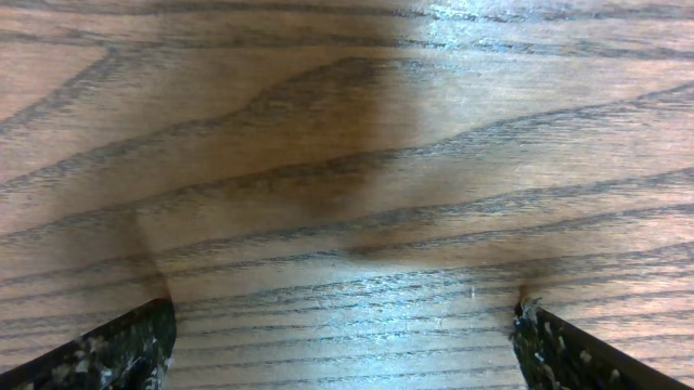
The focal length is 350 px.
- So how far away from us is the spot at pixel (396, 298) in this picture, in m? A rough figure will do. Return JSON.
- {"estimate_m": 0.09}
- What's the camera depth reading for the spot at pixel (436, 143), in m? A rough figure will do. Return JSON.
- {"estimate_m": 0.08}
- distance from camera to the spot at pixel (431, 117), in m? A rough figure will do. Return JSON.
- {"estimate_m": 0.08}
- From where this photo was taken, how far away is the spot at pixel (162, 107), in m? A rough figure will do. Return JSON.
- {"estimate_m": 0.08}
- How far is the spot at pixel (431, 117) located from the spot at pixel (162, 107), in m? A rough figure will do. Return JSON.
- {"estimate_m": 0.06}
